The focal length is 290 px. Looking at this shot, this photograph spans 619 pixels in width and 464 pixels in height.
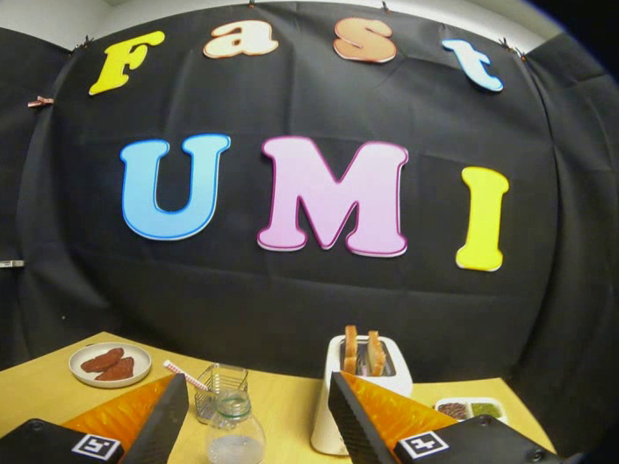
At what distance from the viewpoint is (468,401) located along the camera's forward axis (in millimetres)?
435

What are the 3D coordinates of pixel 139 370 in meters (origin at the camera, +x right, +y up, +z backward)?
(-0.364, -0.346, -0.478)

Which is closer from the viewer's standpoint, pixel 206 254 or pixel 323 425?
pixel 323 425

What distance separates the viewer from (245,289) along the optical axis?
64.5 cm

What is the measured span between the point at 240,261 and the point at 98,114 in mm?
754

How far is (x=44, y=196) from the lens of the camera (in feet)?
2.260

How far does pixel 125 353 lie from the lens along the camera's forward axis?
0.537 m

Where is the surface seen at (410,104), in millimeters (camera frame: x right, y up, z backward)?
(280, 388, -664)

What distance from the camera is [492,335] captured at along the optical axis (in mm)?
640

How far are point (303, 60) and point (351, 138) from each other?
0.313 metres

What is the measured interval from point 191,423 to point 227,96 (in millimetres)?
860

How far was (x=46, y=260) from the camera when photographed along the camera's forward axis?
0.673 meters

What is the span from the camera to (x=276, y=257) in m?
0.642

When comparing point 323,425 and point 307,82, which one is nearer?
point 323,425

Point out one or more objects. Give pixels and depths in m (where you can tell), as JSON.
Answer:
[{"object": "bottle", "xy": [235, 451], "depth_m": 0.164}, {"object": "cup", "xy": [218, 383]}]

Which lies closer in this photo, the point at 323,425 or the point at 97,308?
the point at 323,425

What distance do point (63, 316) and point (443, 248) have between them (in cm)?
121.2

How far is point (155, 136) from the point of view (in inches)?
26.48
